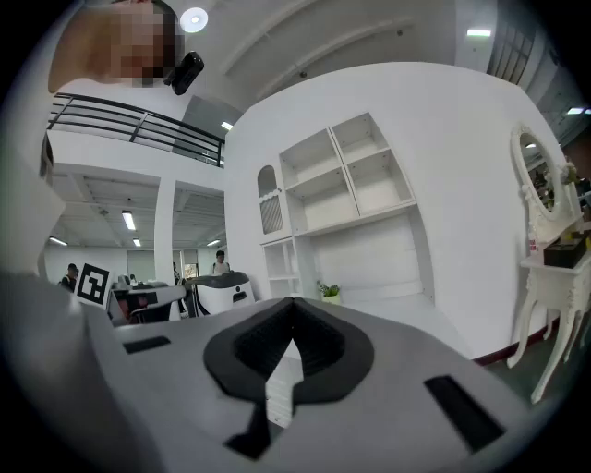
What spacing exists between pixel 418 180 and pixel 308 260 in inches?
31.08

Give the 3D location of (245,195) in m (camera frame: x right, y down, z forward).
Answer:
(-0.627, -0.454, 1.637)

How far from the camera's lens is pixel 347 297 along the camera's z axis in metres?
0.86

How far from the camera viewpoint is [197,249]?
18.898ft

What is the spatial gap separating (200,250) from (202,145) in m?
5.21

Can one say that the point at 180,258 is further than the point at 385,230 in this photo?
Yes

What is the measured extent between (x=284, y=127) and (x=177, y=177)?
1.55 metres

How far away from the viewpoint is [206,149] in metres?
2.06

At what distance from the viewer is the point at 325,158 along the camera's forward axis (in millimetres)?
1008

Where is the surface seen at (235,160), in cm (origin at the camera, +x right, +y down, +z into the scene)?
(-90.2, -108.1, 187.0)

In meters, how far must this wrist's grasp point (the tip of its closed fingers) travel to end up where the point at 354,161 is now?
0.79

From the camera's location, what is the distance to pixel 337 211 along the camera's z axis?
0.96 metres

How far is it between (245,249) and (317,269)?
0.92 m

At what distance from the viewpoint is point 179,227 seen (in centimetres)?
340.5

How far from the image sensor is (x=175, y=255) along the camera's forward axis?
17.126 ft

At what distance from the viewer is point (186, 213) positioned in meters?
2.71

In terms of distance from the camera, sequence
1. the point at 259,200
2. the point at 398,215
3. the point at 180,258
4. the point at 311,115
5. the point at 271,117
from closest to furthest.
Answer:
the point at 398,215 < the point at 259,200 < the point at 311,115 < the point at 271,117 < the point at 180,258

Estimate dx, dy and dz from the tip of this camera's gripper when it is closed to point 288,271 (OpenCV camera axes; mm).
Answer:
(-55, 277, 1043)

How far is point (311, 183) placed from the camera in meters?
0.86

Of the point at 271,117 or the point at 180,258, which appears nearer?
the point at 271,117

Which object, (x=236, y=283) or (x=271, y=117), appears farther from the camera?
(x=271, y=117)

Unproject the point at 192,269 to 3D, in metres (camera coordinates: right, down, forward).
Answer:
(-4.868, 1.758, 5.577)

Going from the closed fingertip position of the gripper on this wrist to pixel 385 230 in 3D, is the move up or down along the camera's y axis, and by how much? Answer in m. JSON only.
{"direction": "up", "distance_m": 0.063}

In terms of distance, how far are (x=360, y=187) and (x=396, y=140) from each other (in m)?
0.40

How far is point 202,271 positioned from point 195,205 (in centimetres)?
451.7

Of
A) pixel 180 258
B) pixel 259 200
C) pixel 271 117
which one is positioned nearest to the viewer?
pixel 259 200

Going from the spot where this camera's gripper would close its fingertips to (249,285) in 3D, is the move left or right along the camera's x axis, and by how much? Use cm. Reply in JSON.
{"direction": "left", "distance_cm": 46.6}
